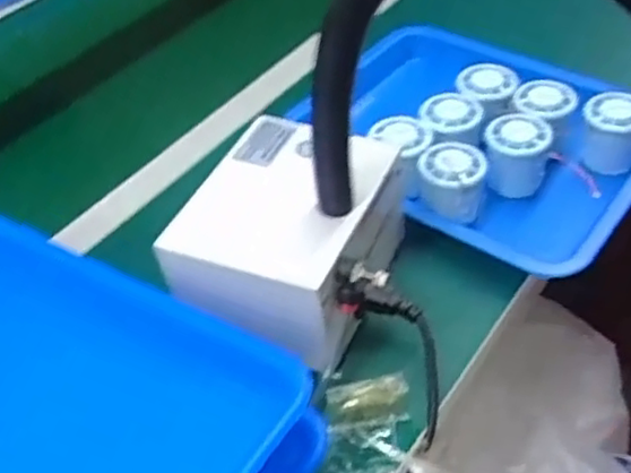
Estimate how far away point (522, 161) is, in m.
0.661
